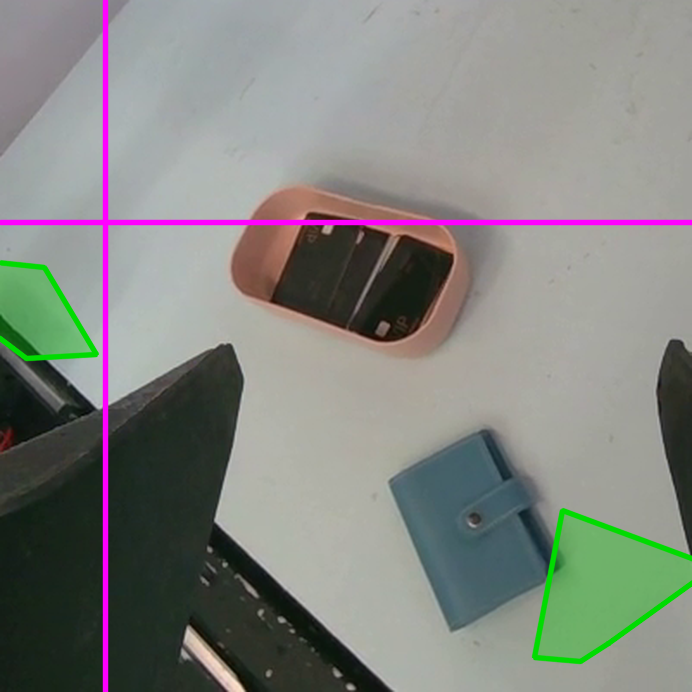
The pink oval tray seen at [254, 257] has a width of 10.8 cm.
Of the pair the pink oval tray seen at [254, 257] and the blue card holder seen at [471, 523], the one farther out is the pink oval tray.
